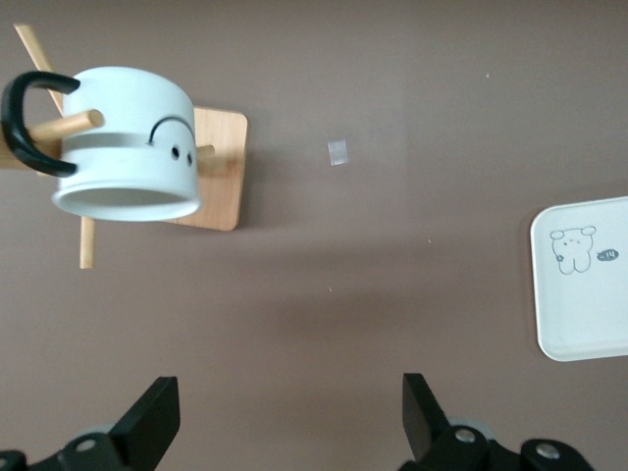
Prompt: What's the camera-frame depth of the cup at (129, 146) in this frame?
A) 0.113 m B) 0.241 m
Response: B

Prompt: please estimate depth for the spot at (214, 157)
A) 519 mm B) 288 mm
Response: A

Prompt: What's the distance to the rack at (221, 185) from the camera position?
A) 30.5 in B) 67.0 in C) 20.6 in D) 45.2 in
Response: C

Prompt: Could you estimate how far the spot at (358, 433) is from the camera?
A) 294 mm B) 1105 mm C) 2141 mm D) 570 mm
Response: D

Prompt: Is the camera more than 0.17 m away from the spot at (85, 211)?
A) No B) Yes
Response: B

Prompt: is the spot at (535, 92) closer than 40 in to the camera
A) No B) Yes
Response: B

